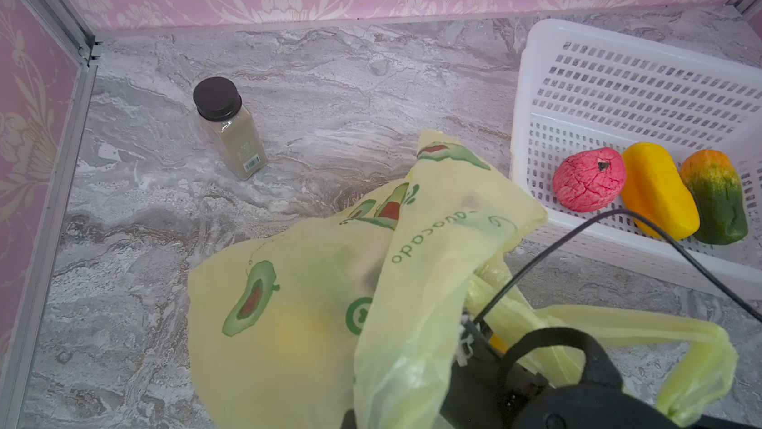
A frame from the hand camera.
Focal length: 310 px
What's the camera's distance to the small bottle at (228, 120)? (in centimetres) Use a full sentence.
The z-distance from the camera to the small bottle at (228, 120) is 30.9 cm.
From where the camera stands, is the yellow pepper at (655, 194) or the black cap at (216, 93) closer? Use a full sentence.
The nearer to the camera, of the yellow pepper at (655, 194) and the black cap at (216, 93), is the black cap.
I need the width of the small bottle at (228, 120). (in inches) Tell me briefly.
The small bottle at (228, 120) is approximately 1.8 in in width.
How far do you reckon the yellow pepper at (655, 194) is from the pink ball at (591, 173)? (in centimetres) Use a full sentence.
Going straight from the yellow pepper at (655, 194) to the pink ball at (591, 173) covers 9.1 cm.
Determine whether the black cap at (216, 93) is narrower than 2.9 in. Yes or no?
Yes
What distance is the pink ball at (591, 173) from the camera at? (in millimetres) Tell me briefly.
The depth of the pink ball at (591, 173) is 344 mm.
